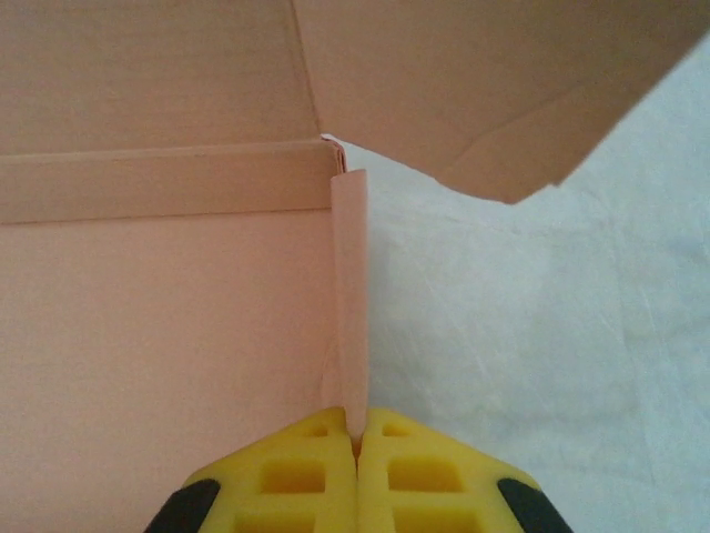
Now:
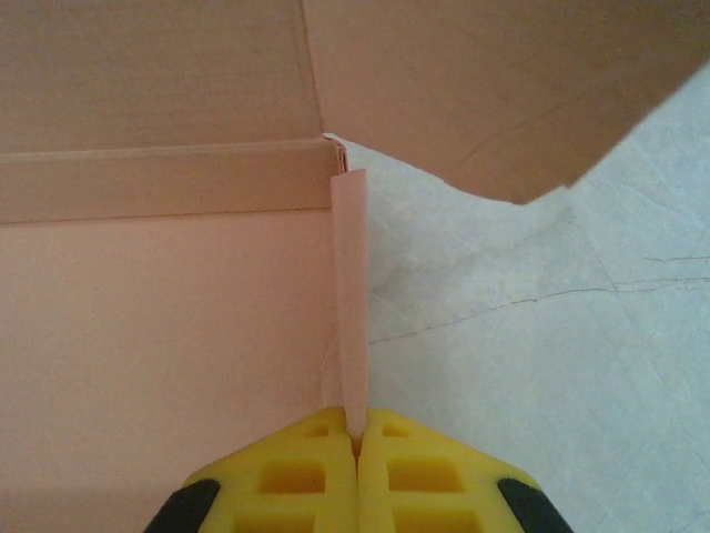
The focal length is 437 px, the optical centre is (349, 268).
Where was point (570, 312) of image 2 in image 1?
[610, 490]
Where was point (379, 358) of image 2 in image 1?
hidden
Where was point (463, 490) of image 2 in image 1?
on the gripper
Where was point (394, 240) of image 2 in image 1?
[486, 382]
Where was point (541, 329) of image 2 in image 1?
[582, 496]
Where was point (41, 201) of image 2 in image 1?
[210, 261]
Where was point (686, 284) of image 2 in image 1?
out of view
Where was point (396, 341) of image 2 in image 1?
hidden
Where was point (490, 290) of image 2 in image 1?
[551, 450]
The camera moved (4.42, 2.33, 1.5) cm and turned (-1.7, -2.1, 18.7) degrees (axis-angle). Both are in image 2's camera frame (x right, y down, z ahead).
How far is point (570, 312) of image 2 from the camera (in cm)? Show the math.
Match in image 1: (610, 490)
Lens distortion: small
With the camera's turn undone = (610, 490) rotated by (1.7, 2.1, -18.7) degrees = (686, 381)
Shift in x = 686 - 570 = 116 px
Pixels from centre = 686 - 349 = 337 px
Depth = (focal length · move right - pixels from centre · move ahead) / shift = (437 · 4.42 - 337 · 1.5) / 116 = (1931.54 - 505.5) / 116 = 1426.04 / 116 = 12.3 cm
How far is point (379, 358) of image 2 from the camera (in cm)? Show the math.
Match in image 1: hidden, so can't triangulate
Depth ≈ 12.3 cm
